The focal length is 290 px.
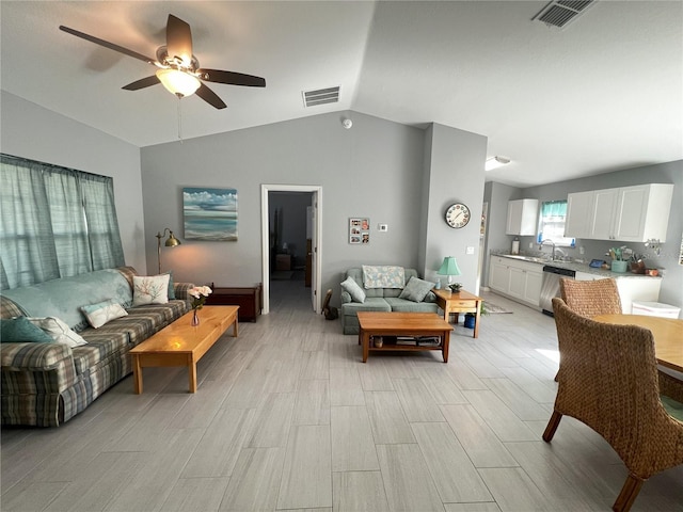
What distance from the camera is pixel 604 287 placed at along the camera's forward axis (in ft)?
8.91

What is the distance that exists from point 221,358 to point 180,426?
1079 millimetres

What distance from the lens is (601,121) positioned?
328 centimetres

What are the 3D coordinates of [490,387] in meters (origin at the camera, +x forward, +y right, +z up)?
(2.76, 1.42, -1.26)

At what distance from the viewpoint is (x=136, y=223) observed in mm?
4461

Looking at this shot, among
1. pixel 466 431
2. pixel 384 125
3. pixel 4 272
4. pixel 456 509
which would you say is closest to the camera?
pixel 456 509

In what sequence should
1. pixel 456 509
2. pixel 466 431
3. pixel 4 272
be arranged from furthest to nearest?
1. pixel 4 272
2. pixel 466 431
3. pixel 456 509

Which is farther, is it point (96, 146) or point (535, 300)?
point (535, 300)

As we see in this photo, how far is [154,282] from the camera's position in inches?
149

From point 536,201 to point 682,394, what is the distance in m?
5.07

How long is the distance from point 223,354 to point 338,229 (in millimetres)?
2548

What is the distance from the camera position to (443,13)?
228cm

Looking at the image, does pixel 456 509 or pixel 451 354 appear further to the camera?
pixel 451 354

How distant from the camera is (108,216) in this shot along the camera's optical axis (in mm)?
3818

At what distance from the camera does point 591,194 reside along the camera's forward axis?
4.73m

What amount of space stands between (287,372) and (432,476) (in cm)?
164

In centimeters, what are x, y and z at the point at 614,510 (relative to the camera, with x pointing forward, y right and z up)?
(156, 147, -137)

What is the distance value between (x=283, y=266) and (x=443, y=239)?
17.7 ft

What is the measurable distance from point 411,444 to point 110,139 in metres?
4.96

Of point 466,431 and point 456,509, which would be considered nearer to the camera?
point 456,509

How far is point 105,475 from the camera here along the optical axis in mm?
1733

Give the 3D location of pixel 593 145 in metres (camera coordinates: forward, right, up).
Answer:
(3.88, 3.38, 1.48)

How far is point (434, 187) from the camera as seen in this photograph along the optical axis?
4.55 metres
